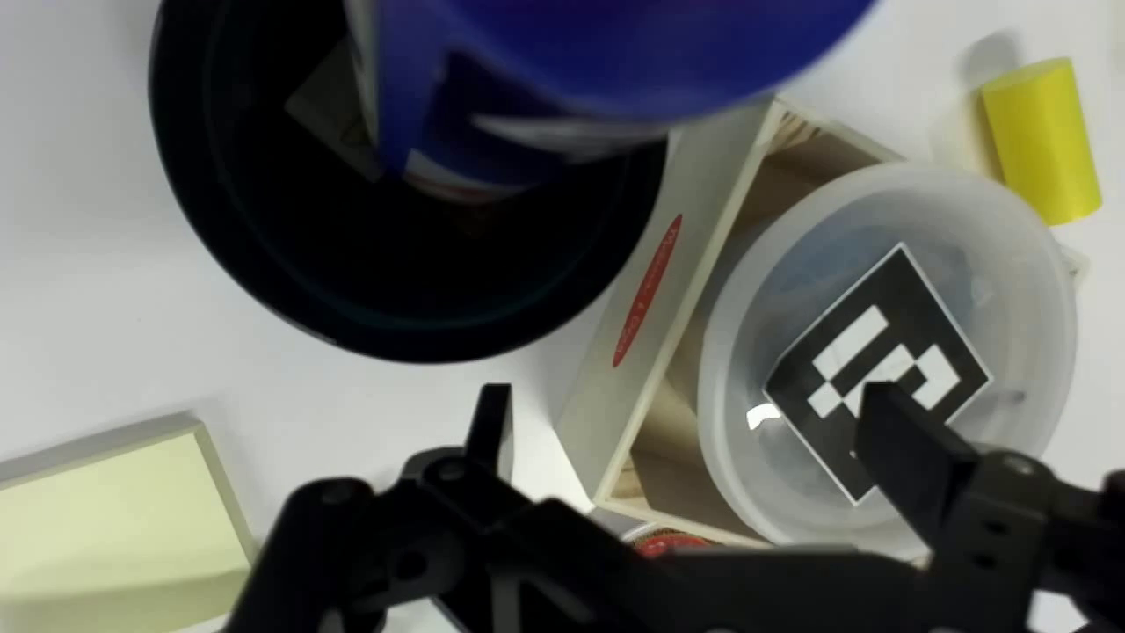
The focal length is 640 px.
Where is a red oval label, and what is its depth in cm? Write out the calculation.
Position in the image: (647, 290)
Edge pixels: (614, 366), (680, 214)
Size in pixels = √((680 − 614)² + (366 − 214)²) = 166 px
Actual size ≈ 5.5 cm
Depth = focal length × actual size / size in pixels = 640 × 5.5 / 166 = 21.2 cm
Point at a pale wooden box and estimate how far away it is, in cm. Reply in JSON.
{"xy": [607, 412], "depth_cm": 21.2}
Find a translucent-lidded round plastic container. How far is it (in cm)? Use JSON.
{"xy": [889, 339], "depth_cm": 18.7}
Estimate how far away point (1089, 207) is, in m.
0.255
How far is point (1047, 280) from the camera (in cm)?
19.4
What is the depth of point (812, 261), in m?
0.180
